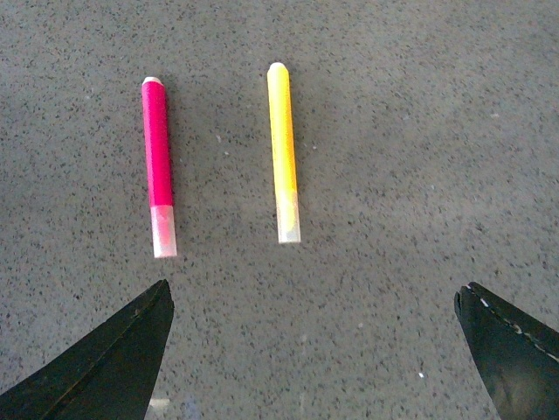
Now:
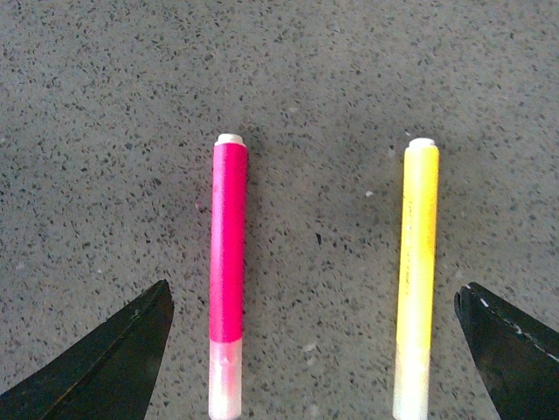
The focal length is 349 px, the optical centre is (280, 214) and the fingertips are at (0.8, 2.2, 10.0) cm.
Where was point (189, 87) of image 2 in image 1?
[124, 55]
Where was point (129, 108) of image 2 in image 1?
[84, 74]
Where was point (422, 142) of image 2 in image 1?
[276, 64]
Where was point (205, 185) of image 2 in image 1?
[140, 115]
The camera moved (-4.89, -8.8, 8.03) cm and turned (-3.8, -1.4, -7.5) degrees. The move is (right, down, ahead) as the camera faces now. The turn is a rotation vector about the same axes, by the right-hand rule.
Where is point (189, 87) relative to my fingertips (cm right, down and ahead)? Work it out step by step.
In image 1: (124, 55)
Lens distortion: small
Corrected for the turn = (124, 55) rotated by (3.8, 1.4, 7.5) degrees = (153, 9)
Disparity in y = 9 − 87 = -78 px
Pixels from centre = 9 − 214 = -205 px
Depth = (focal length × move down − pixels from centre × move ahead) ÷ disparity = (349 × (-8.8) − (-205) × 8.03) ÷ (-78) = (-3071.2 − (-1646.15)) ÷ (-78) = -1425.05 ÷ (-78) = 18.3 cm
Right of the camera = (x − centre x) × depth ÷ focal length = (189 − 280) × 18.3 ÷ 349 = -4.8 cm
Down from the camera = (y − centre y) × depth ÷ focal length = (87 − 214) × 18.3 ÷ 349 = -6.7 cm
From the fingertips = (right, down, depth) − fingertips = (-4.8, -6.7, 18.3) − (0.8, 2.2, 10.0) = (-5.6, -8.9, 8.3) cm
Is that point where the fingertips would close? no
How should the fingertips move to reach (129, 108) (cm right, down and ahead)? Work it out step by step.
In image 1: (84, 74)
Lens distortion: small
Corrected for the turn = (84, 74) rotated by (3.8, 1.4, 7.5) degrees = (111, 24)
Disparity in y = 24 − 108 = -84 px
Pixels from centre = 24 − 214 = -190 px
Depth = (focal length × move down − pixels from centre × move ahead) ÷ disparity = (349 × (-8.8) − (-190) × 8.03) ÷ (-84) = (-3071.2 − (-1525.7)) ÷ (-84) = -1545.5 ÷ (-84) = 18.4 cm
Right of the camera = (x − centre x) × depth ÷ focal length = (129 − 280) × 18.4 ÷ 349 = -8.0 cm
Down from the camera = (y − centre y) × depth ÷ focal length = (108 − 214) × 18.4 ÷ 349 = -5.6 cm
From the fingertips = (right, down, depth) − fingertips = (-8.0, -5.6, 18.4) − (0.8, 2.2, 10.0) = (-8.8, -7.8, 8.4) cm
Is that point where the fingertips would close? no
